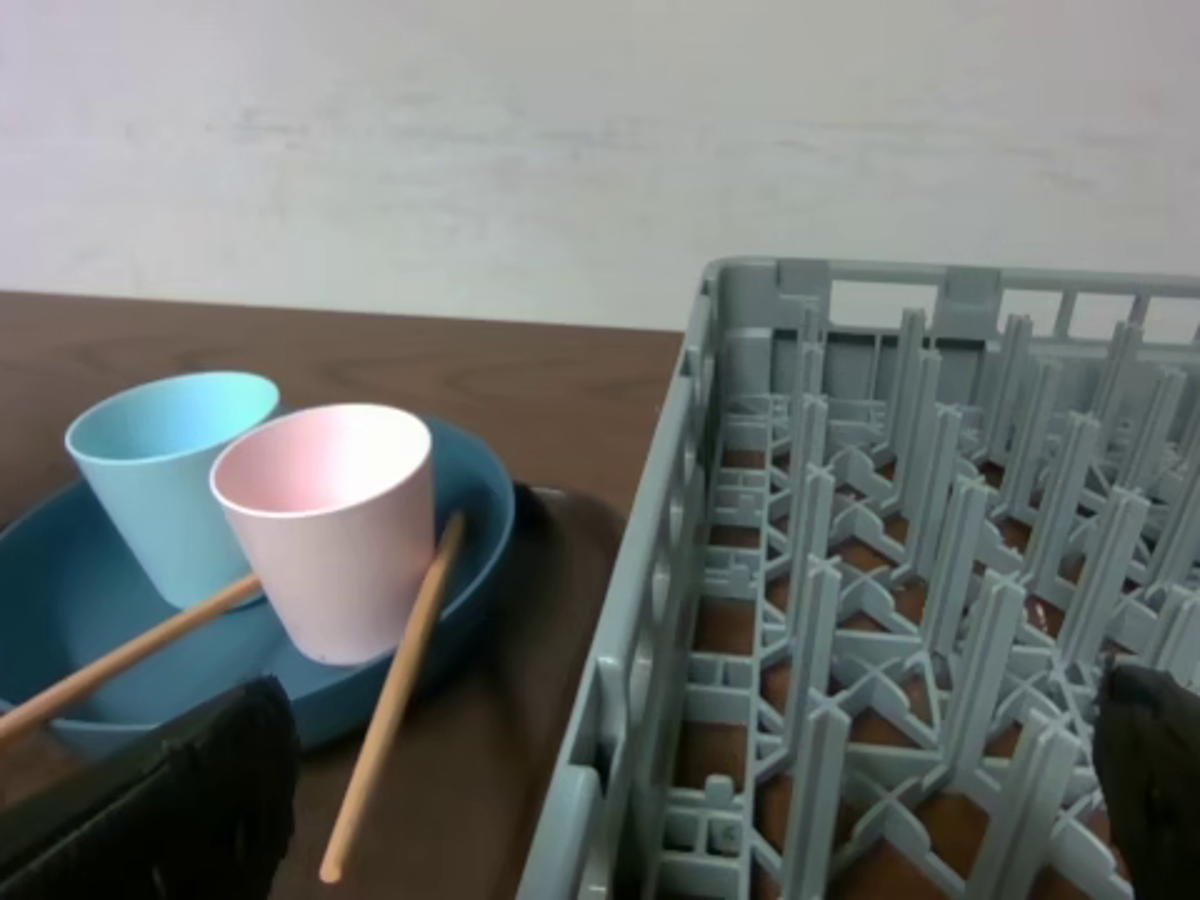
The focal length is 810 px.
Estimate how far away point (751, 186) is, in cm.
56.6
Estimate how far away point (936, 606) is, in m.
0.31
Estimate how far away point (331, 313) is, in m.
0.65
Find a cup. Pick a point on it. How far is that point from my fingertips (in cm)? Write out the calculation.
Where the fingertips would meet: pixel (675, 744), depth ~ 9.5 cm
Cup: pixel (326, 476), depth ~ 32.8 cm
Ahead = object depth - fingertip depth = 32.8 - 9.5 = 23.3 cm
Right of the fingertips ~ -14.2 cm
Down from the fingertips ~ -2.3 cm
Total distance = sqrt(ahead**2 + right**2 + down**2) = sqrt(23.3**2 + (-14.2)**2 + (-2.3)**2) = 27.4 cm
